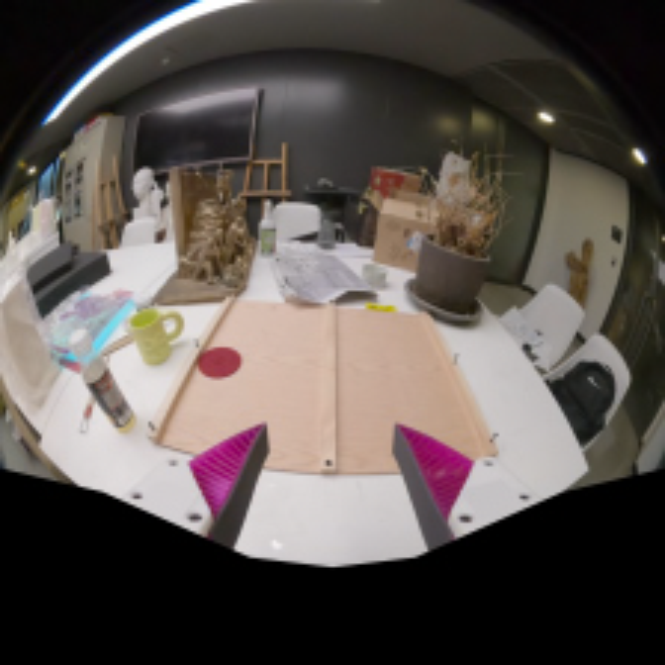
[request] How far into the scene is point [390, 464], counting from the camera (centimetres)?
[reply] 34.4cm
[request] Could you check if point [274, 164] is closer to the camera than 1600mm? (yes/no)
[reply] No
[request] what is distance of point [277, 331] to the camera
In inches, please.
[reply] 23.4in
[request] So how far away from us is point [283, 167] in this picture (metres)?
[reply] 2.070m
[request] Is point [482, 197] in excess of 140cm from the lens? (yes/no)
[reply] No
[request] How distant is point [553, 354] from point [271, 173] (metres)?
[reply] 2.721m
